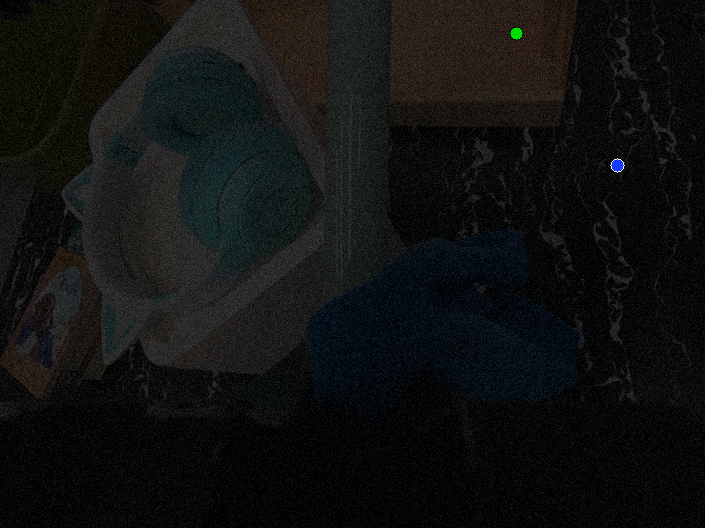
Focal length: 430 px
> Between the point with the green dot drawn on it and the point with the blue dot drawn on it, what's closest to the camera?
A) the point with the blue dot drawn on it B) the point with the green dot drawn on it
A) the point with the blue dot drawn on it
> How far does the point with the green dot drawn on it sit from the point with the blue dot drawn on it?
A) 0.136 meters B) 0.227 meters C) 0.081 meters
B) 0.227 meters
